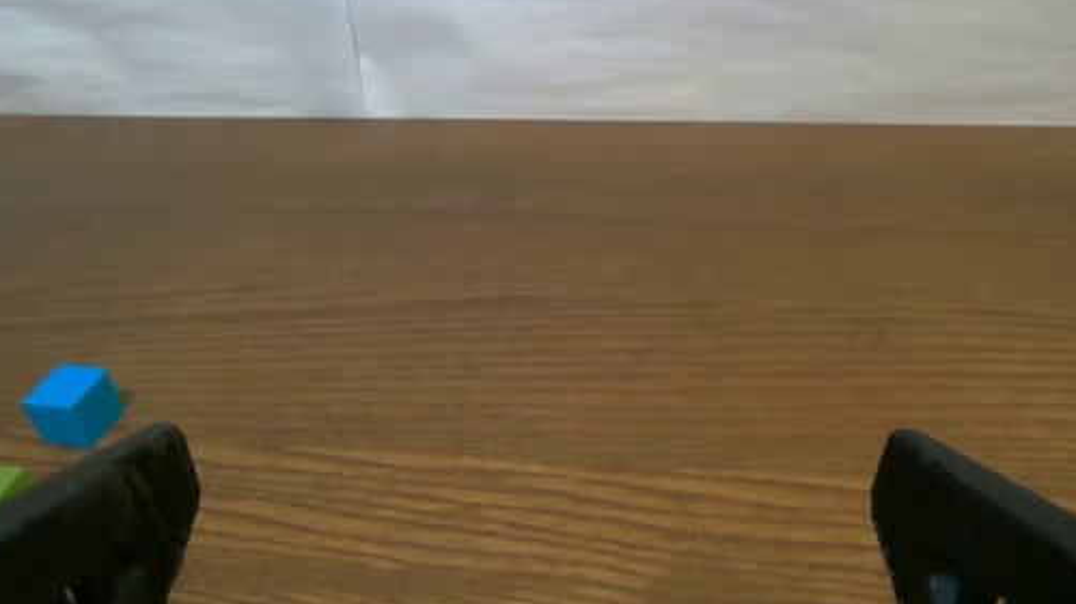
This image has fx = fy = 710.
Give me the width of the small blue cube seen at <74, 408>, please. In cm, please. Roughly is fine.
About 4cm

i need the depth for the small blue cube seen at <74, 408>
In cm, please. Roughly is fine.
About 32cm

